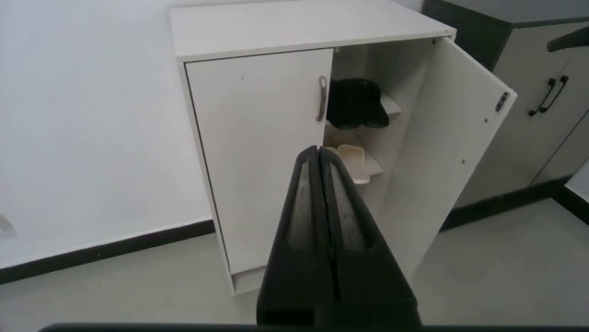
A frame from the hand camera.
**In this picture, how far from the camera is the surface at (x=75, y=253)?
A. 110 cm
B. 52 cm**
A

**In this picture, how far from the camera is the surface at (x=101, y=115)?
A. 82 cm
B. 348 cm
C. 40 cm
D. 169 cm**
A

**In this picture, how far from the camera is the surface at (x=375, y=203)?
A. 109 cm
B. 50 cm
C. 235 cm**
A

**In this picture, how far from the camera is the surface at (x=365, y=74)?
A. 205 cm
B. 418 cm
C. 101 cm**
C

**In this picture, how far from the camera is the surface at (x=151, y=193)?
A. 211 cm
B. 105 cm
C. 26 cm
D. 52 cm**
B

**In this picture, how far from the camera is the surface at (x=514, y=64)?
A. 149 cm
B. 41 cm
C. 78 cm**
C

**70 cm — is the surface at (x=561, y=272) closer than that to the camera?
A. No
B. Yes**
A

